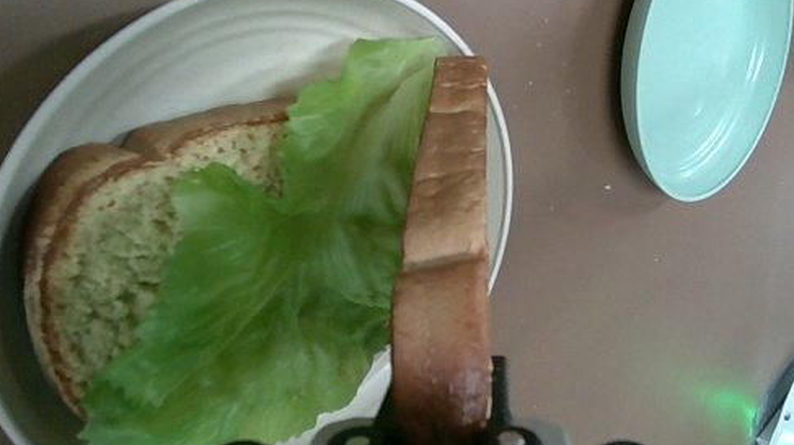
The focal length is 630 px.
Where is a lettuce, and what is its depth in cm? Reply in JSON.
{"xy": [273, 294], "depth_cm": 21.2}
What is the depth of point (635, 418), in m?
0.513
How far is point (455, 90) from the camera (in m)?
0.200
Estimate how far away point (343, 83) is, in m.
0.227
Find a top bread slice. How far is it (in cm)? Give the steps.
Position in the image: (445, 245)
Opposite edges: (393, 296), (488, 296)
Apparent size = 488 - 393 = 95 px
Real size ≈ 2.0 cm
Depth = focal length · real size / apparent size = 630 · 2.0 / 95 = 13.3 cm
